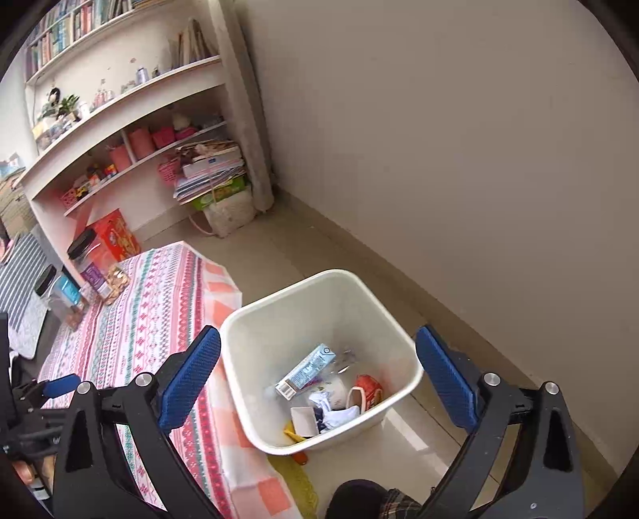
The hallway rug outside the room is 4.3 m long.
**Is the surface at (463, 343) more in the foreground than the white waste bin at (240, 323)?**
nope

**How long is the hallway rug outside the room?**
The hallway rug is 4.3 m long.

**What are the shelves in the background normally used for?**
They are used for storing and displaying things.

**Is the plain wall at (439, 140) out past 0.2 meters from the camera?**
yep

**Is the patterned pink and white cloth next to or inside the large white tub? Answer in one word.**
Next

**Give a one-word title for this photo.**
Tidying

